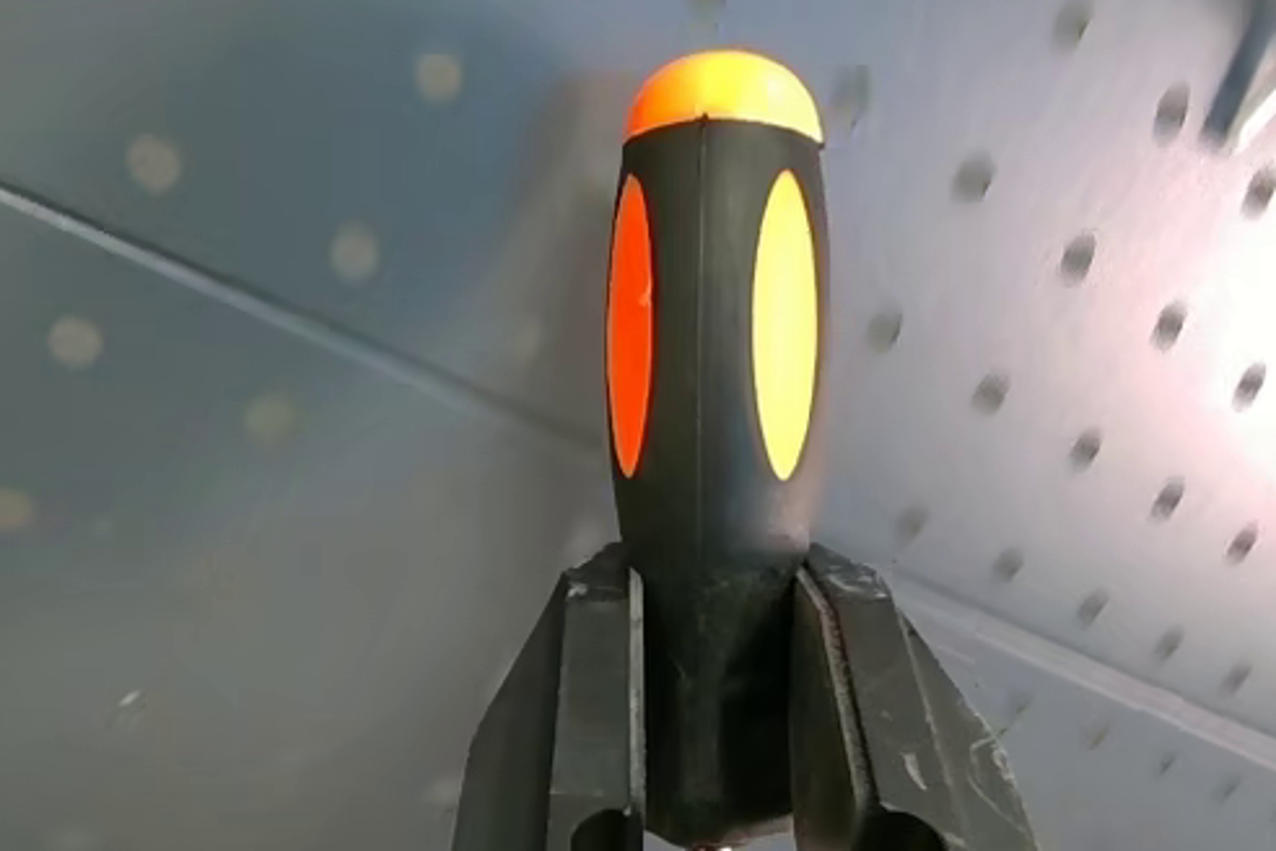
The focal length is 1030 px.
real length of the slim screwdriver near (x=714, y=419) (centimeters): 8
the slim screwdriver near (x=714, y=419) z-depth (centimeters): 11
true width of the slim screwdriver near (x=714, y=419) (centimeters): 2
